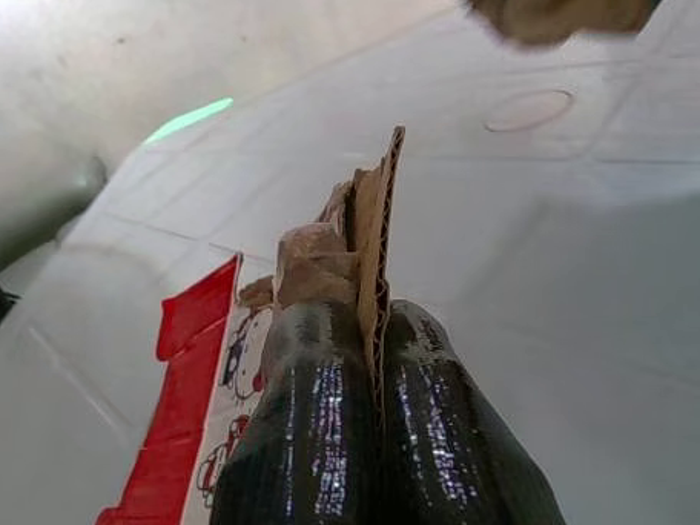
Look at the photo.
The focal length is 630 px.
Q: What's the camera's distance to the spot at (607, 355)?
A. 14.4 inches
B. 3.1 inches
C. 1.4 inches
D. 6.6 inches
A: D. 6.6 inches
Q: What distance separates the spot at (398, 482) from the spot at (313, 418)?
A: 0.4 inches.
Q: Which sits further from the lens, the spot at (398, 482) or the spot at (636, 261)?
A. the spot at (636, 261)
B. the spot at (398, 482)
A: A. the spot at (636, 261)
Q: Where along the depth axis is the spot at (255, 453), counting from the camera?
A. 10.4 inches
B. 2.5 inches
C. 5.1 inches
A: B. 2.5 inches
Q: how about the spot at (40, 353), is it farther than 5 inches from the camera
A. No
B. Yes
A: B. Yes
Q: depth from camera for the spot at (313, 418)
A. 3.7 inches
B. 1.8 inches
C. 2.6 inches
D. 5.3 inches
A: C. 2.6 inches
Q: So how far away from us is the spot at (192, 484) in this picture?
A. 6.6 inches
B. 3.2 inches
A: A. 6.6 inches
